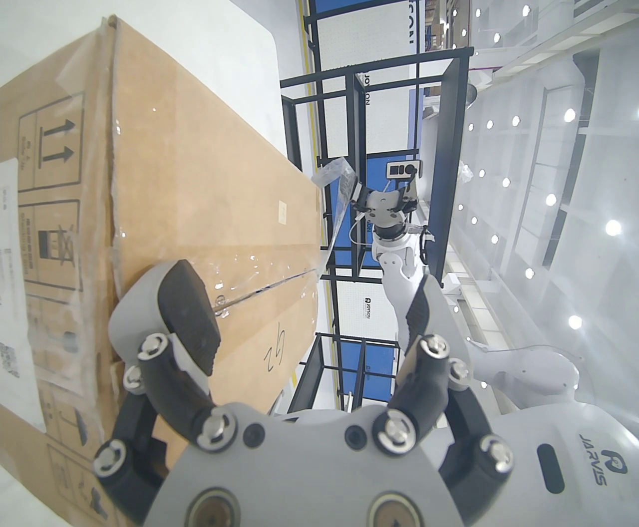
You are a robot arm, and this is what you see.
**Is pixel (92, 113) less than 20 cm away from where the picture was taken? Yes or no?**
Yes.

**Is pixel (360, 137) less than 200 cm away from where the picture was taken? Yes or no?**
Yes.

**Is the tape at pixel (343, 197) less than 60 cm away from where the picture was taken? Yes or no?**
Yes.

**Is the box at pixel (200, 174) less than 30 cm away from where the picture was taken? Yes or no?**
Yes.

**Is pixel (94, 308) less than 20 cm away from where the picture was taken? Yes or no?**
Yes.

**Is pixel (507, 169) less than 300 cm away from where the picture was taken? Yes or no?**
No.

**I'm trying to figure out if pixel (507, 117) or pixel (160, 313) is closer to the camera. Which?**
pixel (160, 313)

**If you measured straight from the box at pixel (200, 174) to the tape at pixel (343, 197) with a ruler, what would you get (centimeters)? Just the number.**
33.1

